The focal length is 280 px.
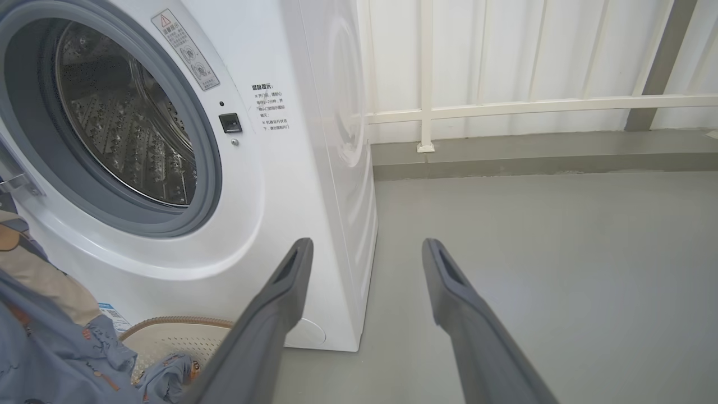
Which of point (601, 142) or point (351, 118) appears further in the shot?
point (601, 142)

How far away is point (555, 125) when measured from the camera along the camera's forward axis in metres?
1.095

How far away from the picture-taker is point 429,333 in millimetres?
551

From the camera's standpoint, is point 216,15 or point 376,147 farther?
point 376,147

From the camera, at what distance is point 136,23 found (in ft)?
0.893

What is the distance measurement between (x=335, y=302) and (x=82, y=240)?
0.459 m

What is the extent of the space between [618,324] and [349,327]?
516mm

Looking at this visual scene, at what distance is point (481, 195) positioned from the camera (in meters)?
0.927

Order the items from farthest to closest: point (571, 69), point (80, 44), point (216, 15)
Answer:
1. point (571, 69)
2. point (80, 44)
3. point (216, 15)

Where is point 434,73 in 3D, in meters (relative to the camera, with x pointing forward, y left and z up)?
(0.994, -0.271, 0.455)

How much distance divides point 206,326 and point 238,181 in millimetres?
297

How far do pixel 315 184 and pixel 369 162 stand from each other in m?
0.362

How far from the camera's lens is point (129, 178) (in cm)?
51.5

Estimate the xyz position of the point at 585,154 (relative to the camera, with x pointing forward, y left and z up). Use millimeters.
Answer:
(946, -787, 160)

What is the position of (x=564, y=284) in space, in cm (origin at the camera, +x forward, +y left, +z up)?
(60.3, -45.3, -18.7)

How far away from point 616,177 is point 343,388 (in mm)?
1080

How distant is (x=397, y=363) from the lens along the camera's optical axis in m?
0.509

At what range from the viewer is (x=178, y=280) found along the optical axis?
463 mm

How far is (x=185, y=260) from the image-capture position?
18.10 inches

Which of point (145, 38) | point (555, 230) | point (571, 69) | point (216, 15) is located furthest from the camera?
point (571, 69)

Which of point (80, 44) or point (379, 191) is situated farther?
point (379, 191)

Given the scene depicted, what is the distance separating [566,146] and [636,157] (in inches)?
8.52

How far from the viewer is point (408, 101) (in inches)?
41.01
